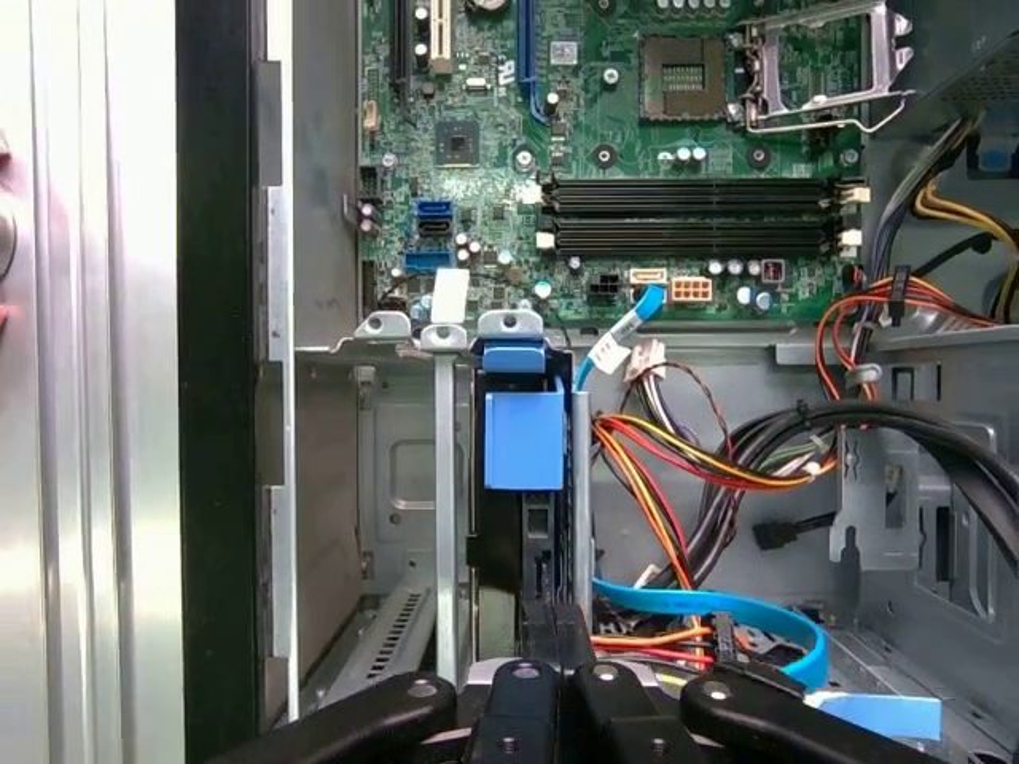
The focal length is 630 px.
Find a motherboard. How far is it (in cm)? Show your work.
Location: (561, 150)
Edges: (360, 163), (860, 163)
Apparent size = 860 - 360 = 500 px
Real size ≈ 24.1 cm
Distance = focal length · real size / apparent size = 630 · 24.1 / 500 = 30.4 cm
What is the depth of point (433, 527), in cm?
32.2
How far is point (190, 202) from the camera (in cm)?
15.2
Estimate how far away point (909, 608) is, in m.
0.267
